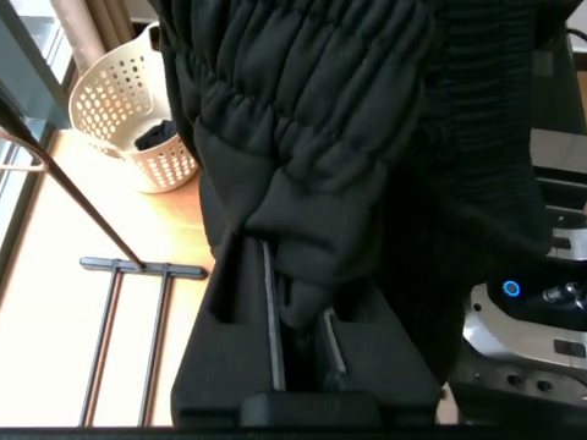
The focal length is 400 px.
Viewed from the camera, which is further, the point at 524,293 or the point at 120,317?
the point at 120,317

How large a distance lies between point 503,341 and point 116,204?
128.8 centimetres

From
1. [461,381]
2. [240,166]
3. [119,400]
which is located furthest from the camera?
[119,400]

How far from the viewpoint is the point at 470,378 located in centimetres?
39.6

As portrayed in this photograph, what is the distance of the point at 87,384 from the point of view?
3.707 feet

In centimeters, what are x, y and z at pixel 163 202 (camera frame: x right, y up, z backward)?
(-46.7, 6.4, -137.6)

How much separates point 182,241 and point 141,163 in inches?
12.51

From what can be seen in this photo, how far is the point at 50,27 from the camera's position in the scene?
1.42 metres

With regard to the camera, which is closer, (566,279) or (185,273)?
(566,279)

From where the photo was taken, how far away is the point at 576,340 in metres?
0.40

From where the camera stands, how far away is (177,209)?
1369 millimetres

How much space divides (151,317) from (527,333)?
3.531 feet

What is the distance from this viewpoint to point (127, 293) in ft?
4.06

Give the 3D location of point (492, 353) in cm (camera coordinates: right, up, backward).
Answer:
(19.0, -12.9, -40.3)

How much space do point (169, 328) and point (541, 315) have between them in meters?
1.03

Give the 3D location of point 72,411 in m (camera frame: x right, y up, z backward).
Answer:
(-0.650, -0.565, -1.096)

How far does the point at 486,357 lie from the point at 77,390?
45.74 inches

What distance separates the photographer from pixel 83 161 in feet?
4.67

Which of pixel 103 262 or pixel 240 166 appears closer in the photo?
pixel 240 166

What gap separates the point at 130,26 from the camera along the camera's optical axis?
1.40 metres

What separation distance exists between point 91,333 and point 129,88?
813 mm

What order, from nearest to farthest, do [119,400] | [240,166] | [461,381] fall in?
[240,166]
[461,381]
[119,400]

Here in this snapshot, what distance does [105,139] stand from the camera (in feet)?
4.33
